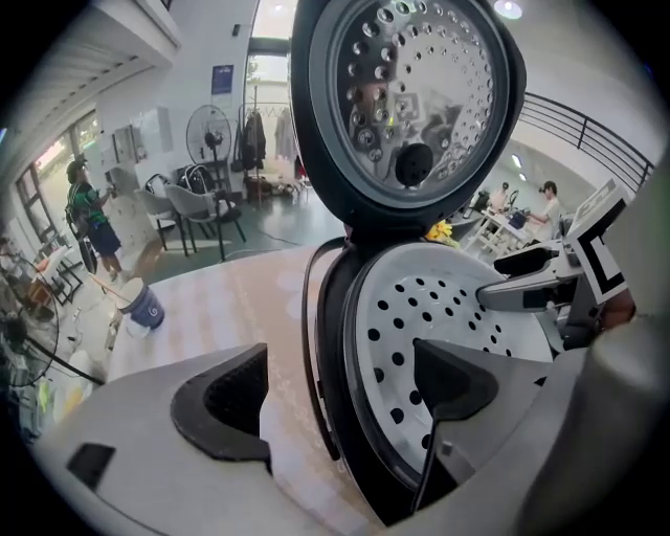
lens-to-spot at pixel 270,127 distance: 1.9 m.
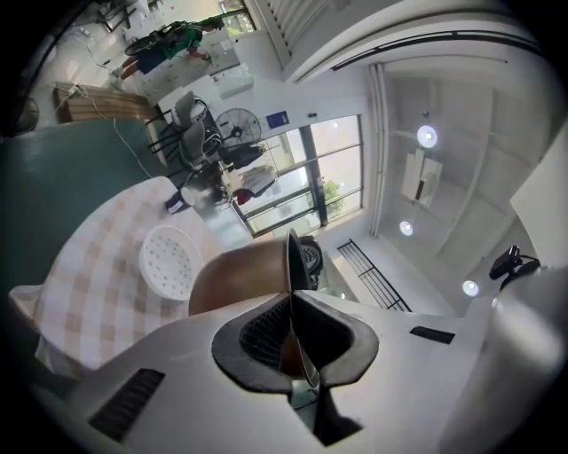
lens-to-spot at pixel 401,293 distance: 3.6 m.
